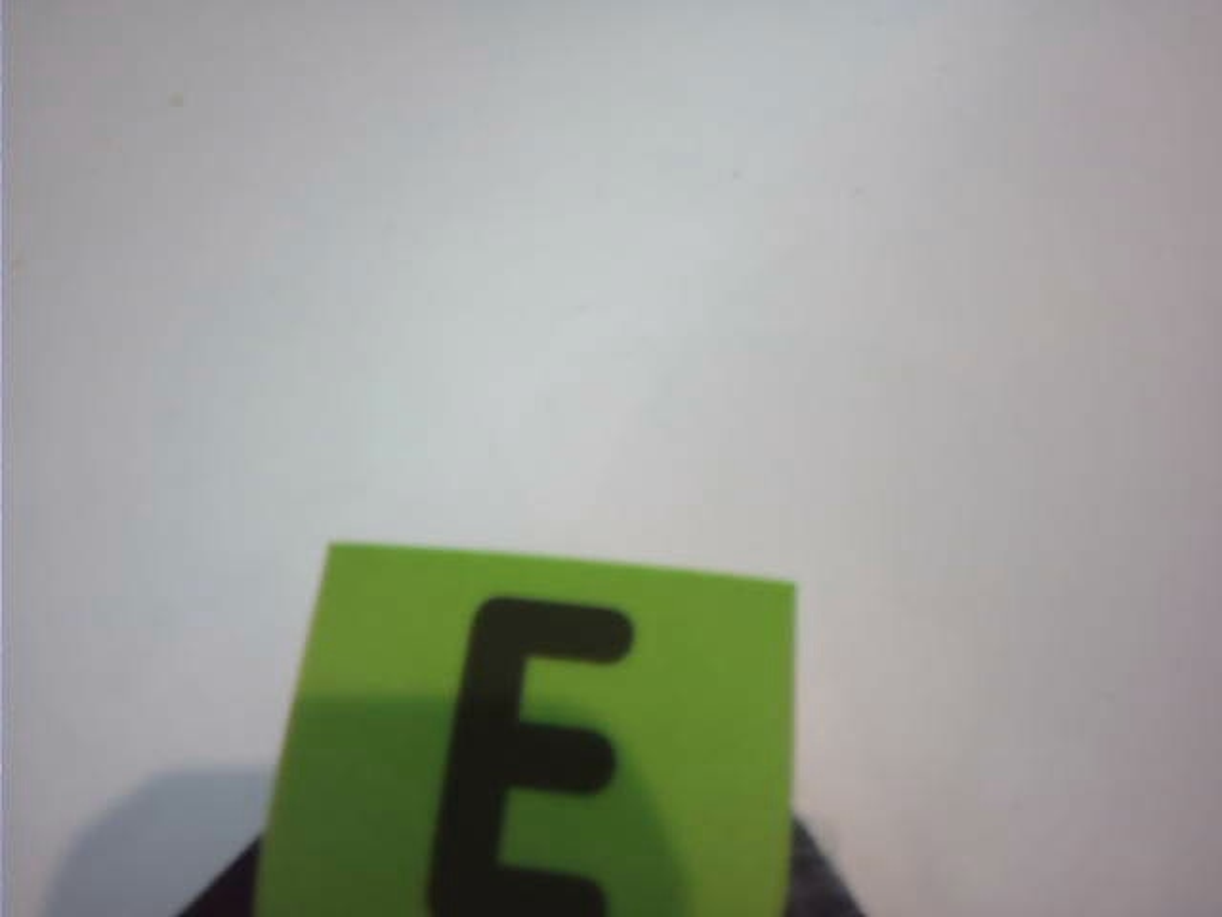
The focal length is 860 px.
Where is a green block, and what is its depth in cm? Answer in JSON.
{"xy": [680, 830], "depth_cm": 8.1}
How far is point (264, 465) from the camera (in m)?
0.200
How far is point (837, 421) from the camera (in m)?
0.215
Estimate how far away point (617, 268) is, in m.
0.227
